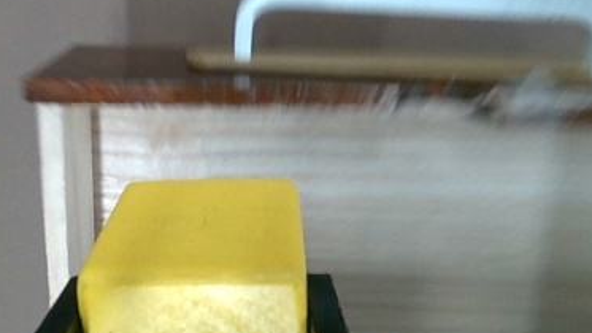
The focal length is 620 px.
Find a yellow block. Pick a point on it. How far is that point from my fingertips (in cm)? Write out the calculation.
Where the fingertips would meet: pixel (200, 303), depth: about 16.4 cm
Yellow block: pixel (189, 314), depth: about 13.3 cm
Forward = object depth - fingertip depth = 13.3 - 16.4 = -3.1 cm
Right of the fingertips: about 0.0 cm
Down from the fingertips: about -0.9 cm
Total distance = sqrt(forward^2 + right^2 + down^2) = sqrt((-3.1)^2 + 0.0^2 + (-0.9)^2) = 3.2 cm
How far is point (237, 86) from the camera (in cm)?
23.1
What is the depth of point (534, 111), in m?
0.233
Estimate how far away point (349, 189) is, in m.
0.317
